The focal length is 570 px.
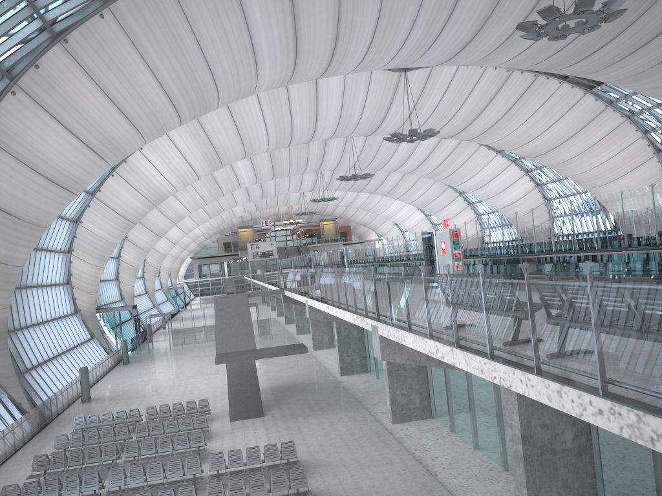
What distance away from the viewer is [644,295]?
12.8ft

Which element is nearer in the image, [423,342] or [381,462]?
[423,342]

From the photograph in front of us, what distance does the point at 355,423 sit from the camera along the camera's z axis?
71.3 ft

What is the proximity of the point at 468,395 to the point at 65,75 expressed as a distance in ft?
61.3

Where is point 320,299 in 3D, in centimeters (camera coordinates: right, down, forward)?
(-33, 163, 1791)

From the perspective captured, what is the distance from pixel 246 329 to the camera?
83.4ft

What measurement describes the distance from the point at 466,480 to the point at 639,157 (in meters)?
41.9

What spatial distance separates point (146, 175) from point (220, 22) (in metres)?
20.3

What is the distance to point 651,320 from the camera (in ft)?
12.7

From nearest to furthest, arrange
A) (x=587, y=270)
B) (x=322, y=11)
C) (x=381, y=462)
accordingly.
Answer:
1. (x=587, y=270)
2. (x=381, y=462)
3. (x=322, y=11)

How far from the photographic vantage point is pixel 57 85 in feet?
72.0

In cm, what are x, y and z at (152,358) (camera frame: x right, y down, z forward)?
(-1401, 864, 4492)

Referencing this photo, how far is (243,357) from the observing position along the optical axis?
22.1 m

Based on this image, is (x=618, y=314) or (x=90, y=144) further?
(x=90, y=144)

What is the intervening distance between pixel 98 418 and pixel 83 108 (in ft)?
42.0

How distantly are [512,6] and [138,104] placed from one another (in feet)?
59.0

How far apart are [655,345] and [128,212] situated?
4288 centimetres

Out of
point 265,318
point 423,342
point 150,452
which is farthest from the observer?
point 265,318

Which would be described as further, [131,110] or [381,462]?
[131,110]

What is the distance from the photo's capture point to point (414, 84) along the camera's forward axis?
42.7 metres

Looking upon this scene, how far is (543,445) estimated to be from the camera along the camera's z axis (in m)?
11.7

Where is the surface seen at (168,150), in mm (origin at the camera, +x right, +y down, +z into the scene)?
(-11512, -6889, 40591)

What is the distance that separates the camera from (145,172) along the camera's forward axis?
41044mm
